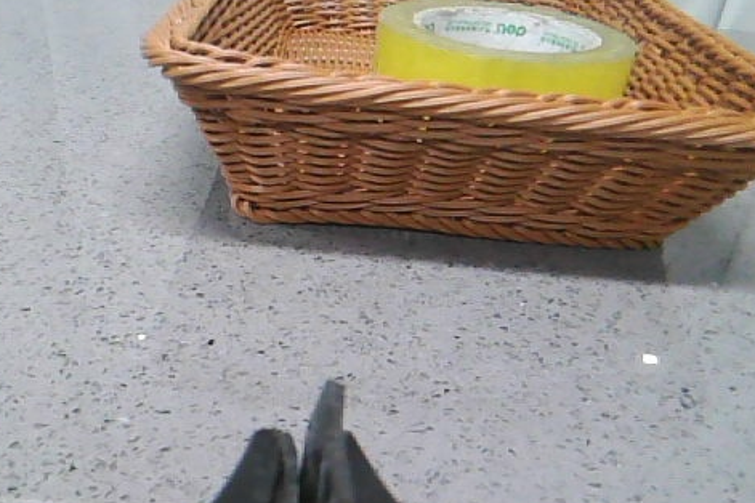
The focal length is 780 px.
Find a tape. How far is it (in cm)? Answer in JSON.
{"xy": [521, 56], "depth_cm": 30.3}
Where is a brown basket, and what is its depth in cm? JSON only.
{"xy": [321, 140], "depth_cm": 27.0}
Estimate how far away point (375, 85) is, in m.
0.251
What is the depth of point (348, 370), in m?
0.232
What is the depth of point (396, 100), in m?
0.248
